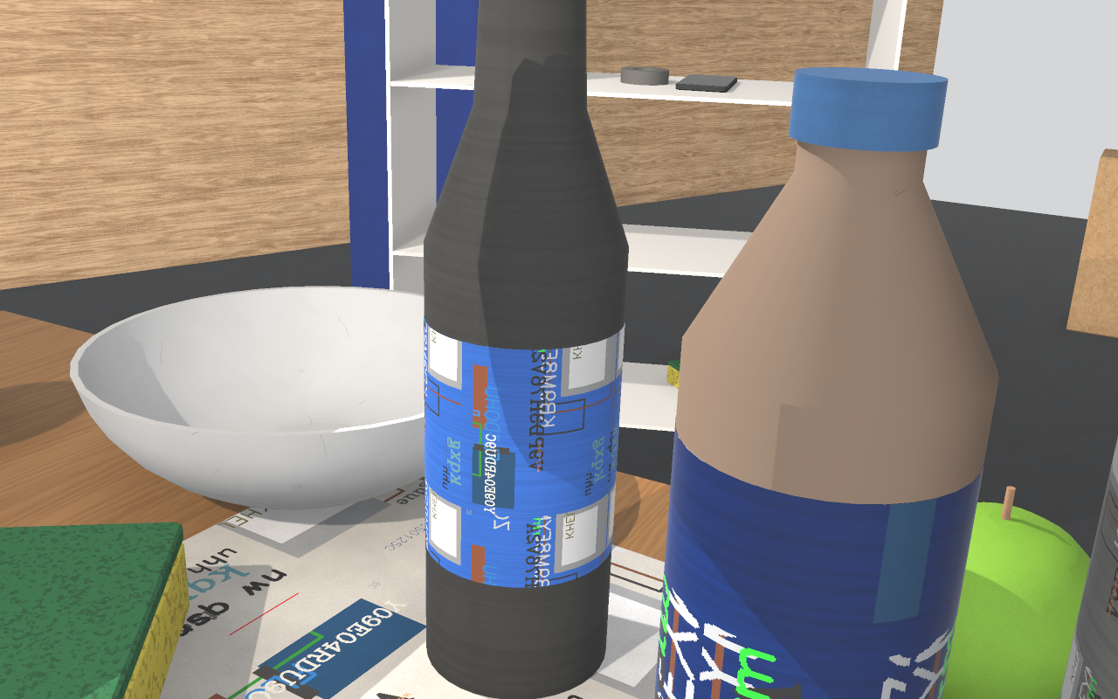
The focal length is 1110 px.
Where along the depth axis is the spot at (1038, 605), counting from the camera, in millimeters? Answer: 314
Which one's nearer, the bottle at (830, 423) or the bowl at (266, 388)? Answer: bottle
What distance separates the spot at (148, 45) from the camera, in millimeters? Answer: 2959
Estimate the camera's range to the spot at (467, 82). Measure in millimeters. Answer: 1510
Guess how far the spot at (697, 34) is from the lens. Measure in millimeters. Answer: 4142
